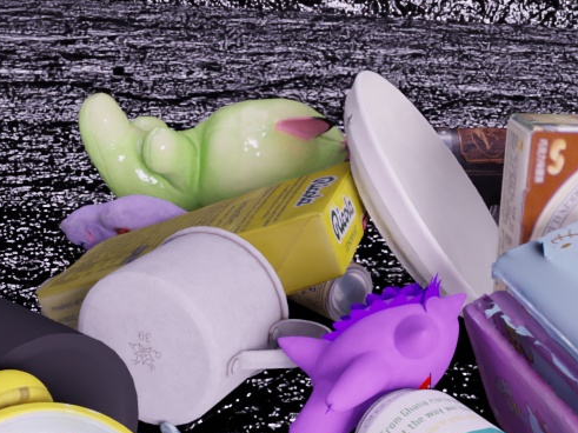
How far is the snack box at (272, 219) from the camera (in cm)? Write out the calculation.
Edges: (42, 312), (363, 214)
Physical size ≈ 19.6 cm
Apparent size = √((363 - 42)² + (312 - 214)²) = 336 px
Focal length ≈ 1080 px
Depth = focal length × physical size / apparent size = 1080 × 19.6 / 336 = 63.0 cm
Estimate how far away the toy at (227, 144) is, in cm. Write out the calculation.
Edges: (85, 150), (345, 156)
Physical size ≈ 19.8 cm
Apparent size = √((345 - 85)² + (156 - 150)²) = 260 px
Depth = focal length × physical size / apparent size = 1080 × 19.8 / 260 = 82.2 cm
